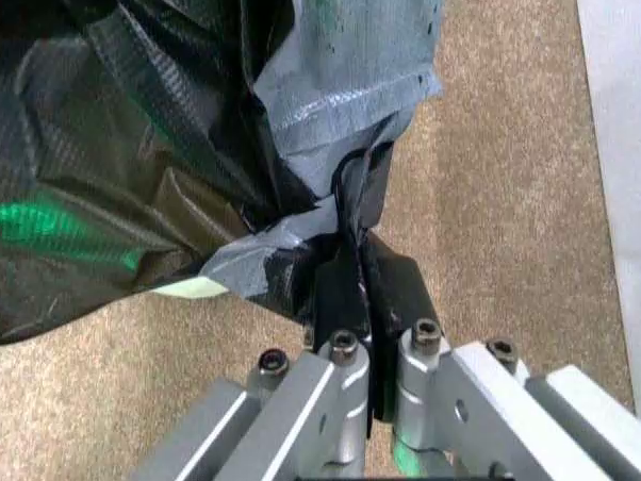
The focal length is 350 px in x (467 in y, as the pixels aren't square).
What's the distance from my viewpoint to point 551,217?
It's 334 millimeters away.
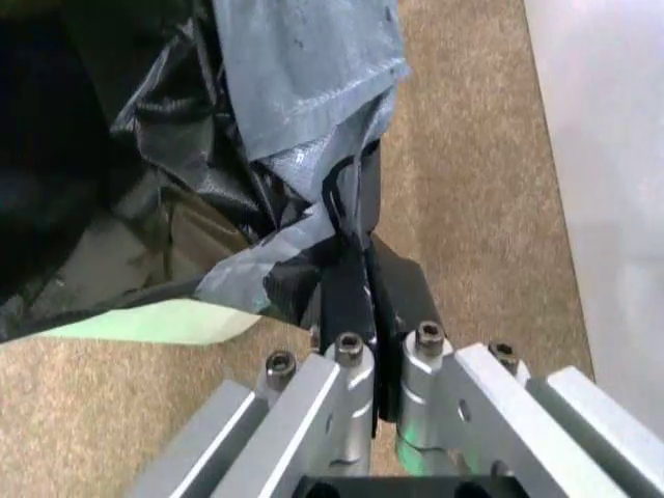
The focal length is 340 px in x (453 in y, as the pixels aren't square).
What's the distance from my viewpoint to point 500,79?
It's 404 millimeters away.
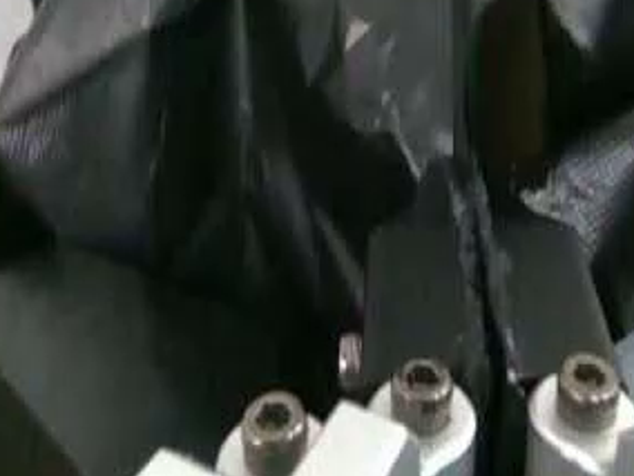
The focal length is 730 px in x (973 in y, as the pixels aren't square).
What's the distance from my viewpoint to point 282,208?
It's 157 millimeters away.
